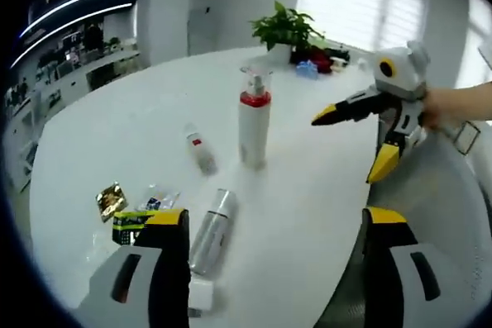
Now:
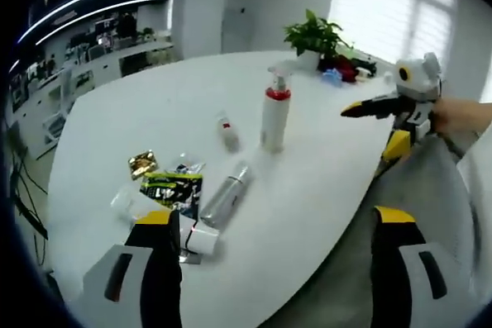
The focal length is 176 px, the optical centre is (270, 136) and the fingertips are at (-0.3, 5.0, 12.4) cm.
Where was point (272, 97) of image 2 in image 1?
[249, 104]
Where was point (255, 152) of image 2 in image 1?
[235, 171]
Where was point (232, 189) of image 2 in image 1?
[215, 227]
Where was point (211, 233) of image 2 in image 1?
[205, 283]
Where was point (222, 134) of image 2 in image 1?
[195, 153]
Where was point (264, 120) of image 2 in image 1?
[241, 130]
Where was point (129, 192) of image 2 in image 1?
[102, 240]
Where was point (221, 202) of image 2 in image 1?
[204, 246]
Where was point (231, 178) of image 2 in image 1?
[211, 213]
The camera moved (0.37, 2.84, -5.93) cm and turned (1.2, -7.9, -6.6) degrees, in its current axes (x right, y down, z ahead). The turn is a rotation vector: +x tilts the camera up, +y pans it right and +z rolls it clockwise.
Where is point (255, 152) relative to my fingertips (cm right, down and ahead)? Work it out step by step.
Same point in image 1: (235, 171)
Lens distortion: too large to triangulate
Depth ≈ 36.1 cm
Right of the camera = (x - centre x) · depth / focal length = (255 - 270) · 36.1 / 176 = -3.1 cm
Down from the camera = (y - centre y) · depth / focal length = (152 - 136) · 36.1 / 176 = 3.3 cm
Offset = (right, down, depth) - fingertips = (-3.1, 3.3, 36.1) - (-0.3, 5.0, 12.4) = (-2.8, -1.7, 23.7) cm
Is that point where the fingertips would close? no
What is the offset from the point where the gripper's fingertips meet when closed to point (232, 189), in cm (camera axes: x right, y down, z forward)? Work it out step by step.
Same point in image 1: (215, 227)
Lens distortion: too large to triangulate
Depth ≈ 24.6 cm
Right of the camera ≈ -5.6 cm
Down from the camera ≈ 7.8 cm
Offset = (right, down, depth) - fingertips = (-5.6, 7.8, 24.6) - (-0.3, 5.0, 12.4) = (-5.3, 2.8, 12.2) cm
Is that point where the fingertips would close? no
